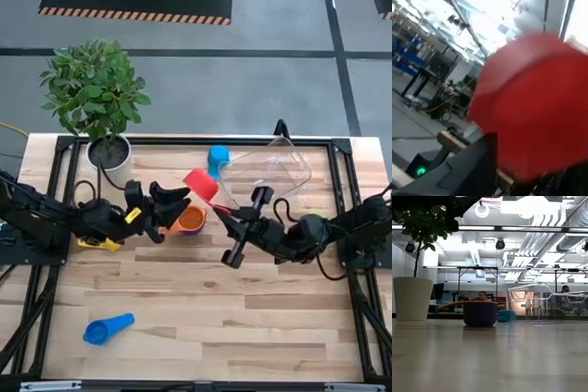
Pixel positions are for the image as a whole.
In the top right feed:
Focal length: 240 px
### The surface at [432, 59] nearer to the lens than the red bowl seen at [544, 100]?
Nope.

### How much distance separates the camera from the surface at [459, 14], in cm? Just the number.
539.5

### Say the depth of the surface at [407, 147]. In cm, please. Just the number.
359.5

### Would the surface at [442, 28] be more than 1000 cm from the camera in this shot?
Nope.

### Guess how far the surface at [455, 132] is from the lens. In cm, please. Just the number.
189.5

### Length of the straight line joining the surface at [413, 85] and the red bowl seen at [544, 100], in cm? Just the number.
623.7

